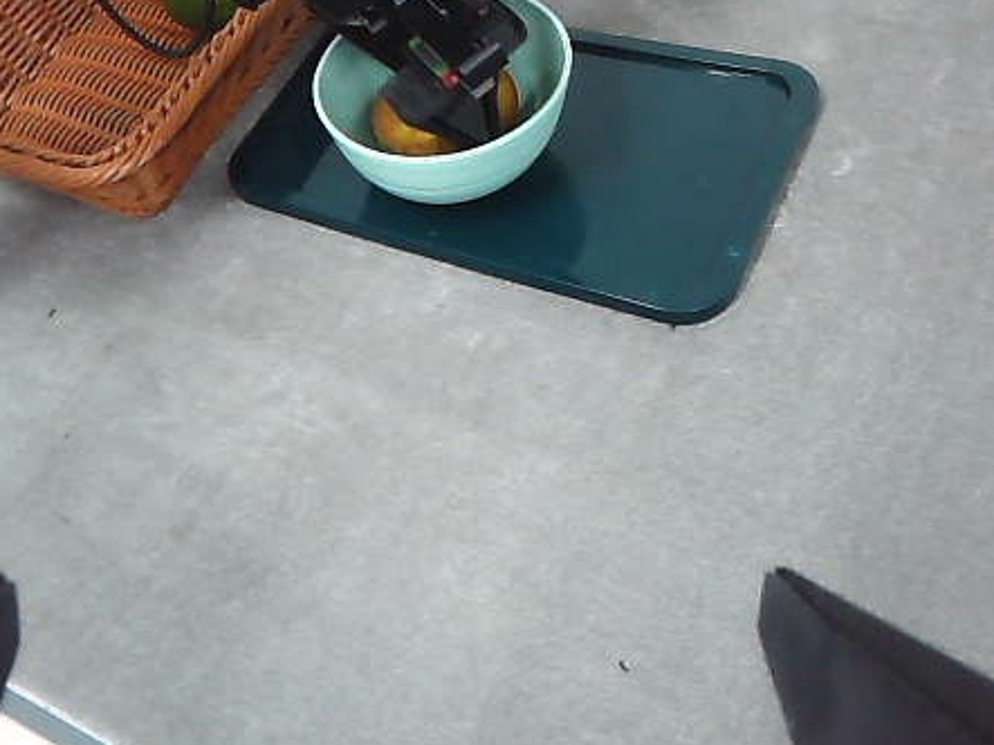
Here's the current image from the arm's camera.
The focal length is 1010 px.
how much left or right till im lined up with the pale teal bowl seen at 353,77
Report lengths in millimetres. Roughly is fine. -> 17 to the left
